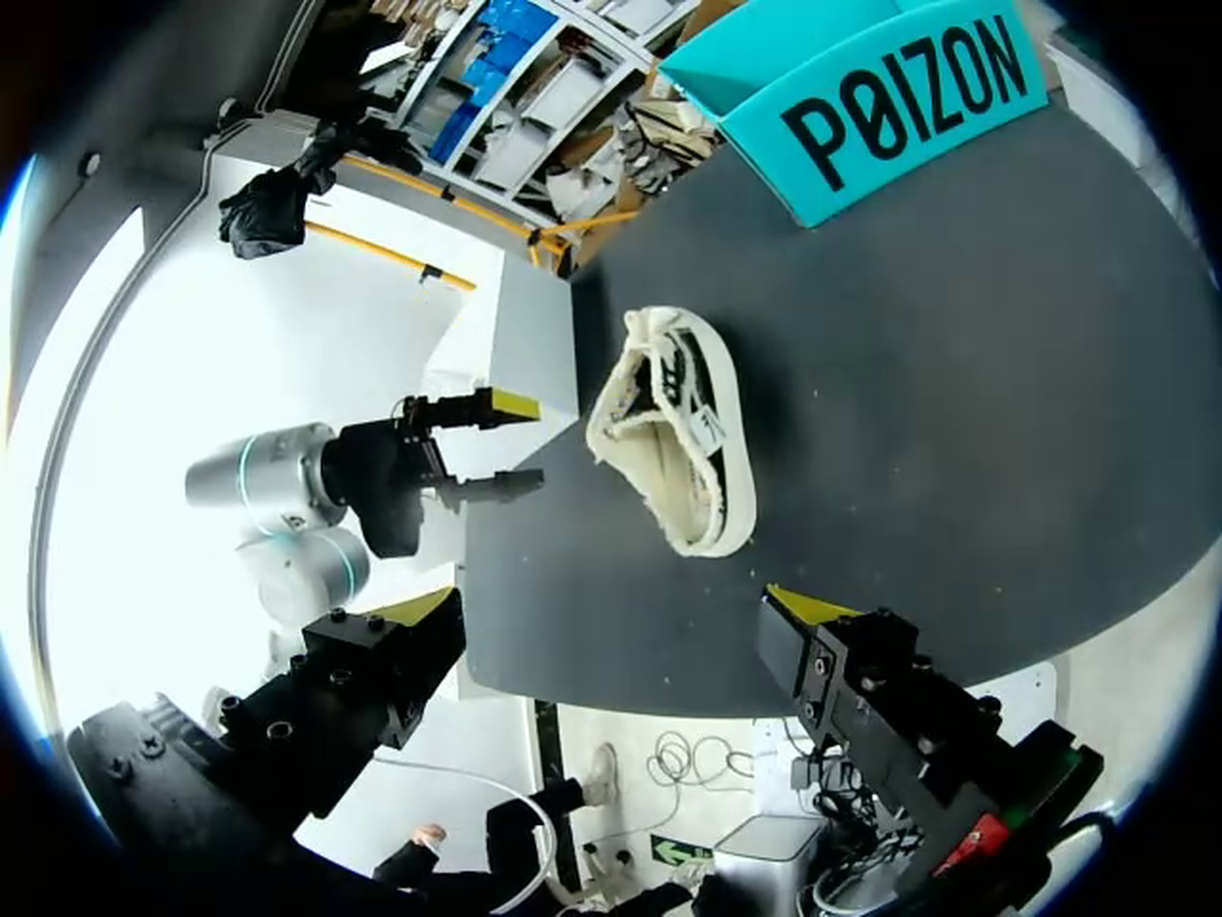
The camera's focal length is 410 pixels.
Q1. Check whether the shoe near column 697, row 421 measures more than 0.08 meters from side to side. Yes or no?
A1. Yes.

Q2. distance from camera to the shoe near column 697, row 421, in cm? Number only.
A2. 31.0

